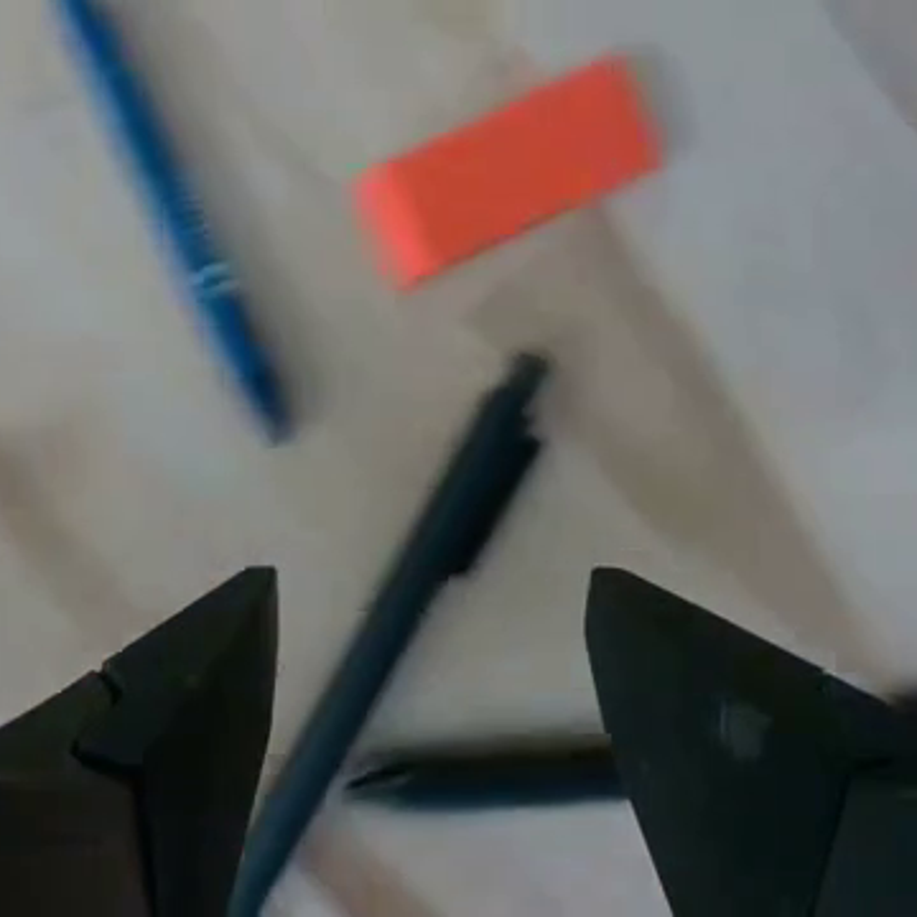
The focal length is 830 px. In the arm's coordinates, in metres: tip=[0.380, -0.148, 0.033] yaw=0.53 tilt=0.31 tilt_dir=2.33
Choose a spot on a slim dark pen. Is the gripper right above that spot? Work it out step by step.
Slim dark pen: pixel (406, 599)
Where the gripper would land: (445, 559)
Error right in the picture: about -0.008 m
Error up in the picture: about -0.007 m
Picture right, in the arm's axes = (cos(yaw), sin(yaw)) = (cos(0.53), sin(0.53)) = (0.863, 0.506)
Picture up, in the arm's axes = (-sin(yaw), cos(yaw)) = (-0.506, 0.863)
Move = error right * picture right + error up * picture up = -0.008 * (0.863, 0.506) + (-0.007) * (-0.506, 0.863) = (-0.003, -0.010) m
Target = tip + move = (0.380, -0.148) + (-0.003, -0.010) = (0.377, -0.158) m
Distance to move = sqrt((-0.003)^2 + (-0.010)^2) = 0.010 m
Lined up (within 0.02 m)? 0.010 < 0.02, so yes
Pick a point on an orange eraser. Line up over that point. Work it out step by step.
Orange eraser: pixel (513, 169)
Where the gripper would land: (445, 559)
Error right in the picture: about 0.012 m
Error up in the picture: about 0.070 m
Picture right, in the arm's axes = (cos(yaw), sin(yaw)) = (cos(0.53), sin(0.53)) = (0.863, 0.506)
Picture up, in the arm's axes = (-sin(yaw), cos(yaw)) = (-0.506, 0.863)
Move = error right * picture right + error up * picture up = 0.012 * (0.863, 0.506) + 0.070 * (-0.506, 0.863) = (-0.025, 0.066) m
Target = tip + move = (0.380, -0.148) + (-0.025, 0.066) = (0.355, -0.082) m
Distance to move = sqrt((-0.025)^2 + 0.066^2) = 0.071 m
Lined up to begin with (within 0.02 m)? 0.071 >= 0.02, so no
